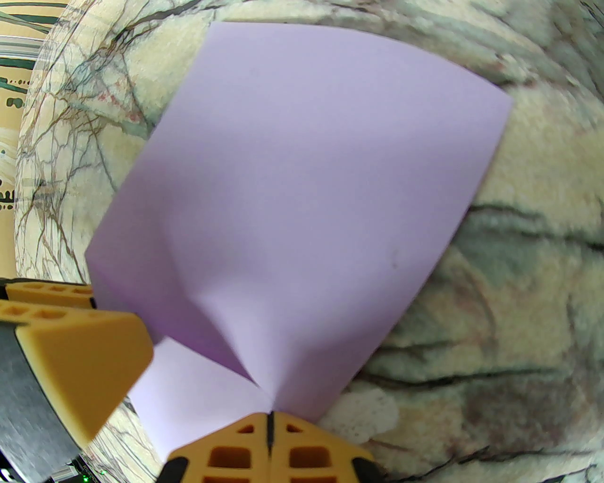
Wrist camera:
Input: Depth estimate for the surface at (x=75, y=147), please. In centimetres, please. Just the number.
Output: 18.1
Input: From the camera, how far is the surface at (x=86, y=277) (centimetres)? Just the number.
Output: 17.7
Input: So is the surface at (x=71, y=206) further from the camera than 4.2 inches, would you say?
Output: yes
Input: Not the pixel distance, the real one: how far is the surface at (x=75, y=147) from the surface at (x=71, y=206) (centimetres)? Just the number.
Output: 4.2
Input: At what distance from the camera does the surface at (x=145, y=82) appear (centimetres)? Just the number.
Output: 12.5
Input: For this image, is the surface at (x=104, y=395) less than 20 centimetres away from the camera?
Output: yes
